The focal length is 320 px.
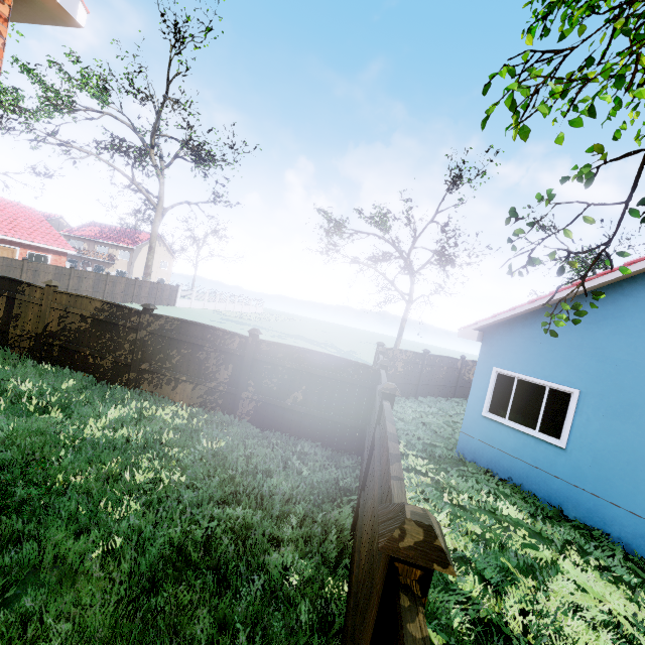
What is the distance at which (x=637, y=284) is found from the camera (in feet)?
22.8

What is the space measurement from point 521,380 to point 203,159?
164ft

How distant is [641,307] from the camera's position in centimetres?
684

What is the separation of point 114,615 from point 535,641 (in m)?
4.72

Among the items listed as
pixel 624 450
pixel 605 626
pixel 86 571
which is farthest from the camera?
pixel 624 450

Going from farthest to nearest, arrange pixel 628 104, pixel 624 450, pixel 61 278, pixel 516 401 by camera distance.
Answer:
1. pixel 61 278
2. pixel 516 401
3. pixel 624 450
4. pixel 628 104

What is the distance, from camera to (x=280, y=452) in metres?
7.23

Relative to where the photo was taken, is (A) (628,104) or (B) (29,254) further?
(B) (29,254)

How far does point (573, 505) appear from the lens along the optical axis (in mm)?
7238

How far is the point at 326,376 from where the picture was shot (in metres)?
8.01

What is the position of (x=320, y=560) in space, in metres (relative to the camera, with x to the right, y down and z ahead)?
(-0.02, 3.27, 4.42)

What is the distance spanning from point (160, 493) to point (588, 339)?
367 inches

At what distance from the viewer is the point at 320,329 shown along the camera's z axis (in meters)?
58.3

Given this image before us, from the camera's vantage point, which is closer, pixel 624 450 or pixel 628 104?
pixel 628 104

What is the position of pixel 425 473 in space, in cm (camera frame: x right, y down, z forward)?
(258, 376, 805)

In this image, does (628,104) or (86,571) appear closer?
(86,571)

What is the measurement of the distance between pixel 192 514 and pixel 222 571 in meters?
1.08

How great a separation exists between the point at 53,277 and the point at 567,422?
98.7 ft

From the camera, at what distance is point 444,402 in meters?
16.4

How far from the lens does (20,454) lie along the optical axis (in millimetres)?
5008

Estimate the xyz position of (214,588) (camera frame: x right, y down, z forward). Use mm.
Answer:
(-1179, 2890, 3510)

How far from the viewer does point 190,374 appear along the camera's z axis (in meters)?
8.64

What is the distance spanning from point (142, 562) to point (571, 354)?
9161 mm
